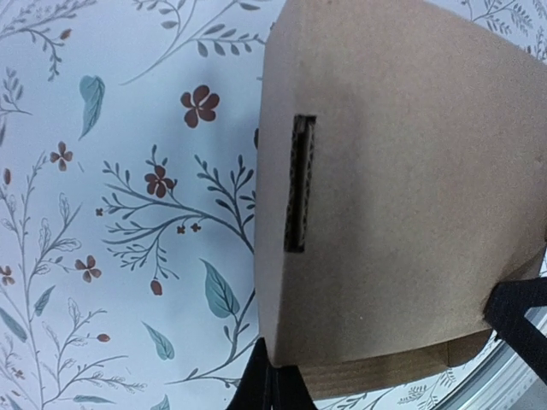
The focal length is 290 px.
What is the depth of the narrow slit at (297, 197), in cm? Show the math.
Actual size ≈ 2.9 cm
Opposite edges: (293, 251), (305, 115)
Apparent size = √((305 − 293)² + (251 − 115)²) = 137 px
Depth = focal length × actual size / apparent size = 290 × 2.9 / 137 = 6.1 cm
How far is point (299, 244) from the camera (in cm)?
6.3
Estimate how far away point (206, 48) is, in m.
0.108
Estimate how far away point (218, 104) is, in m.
0.113
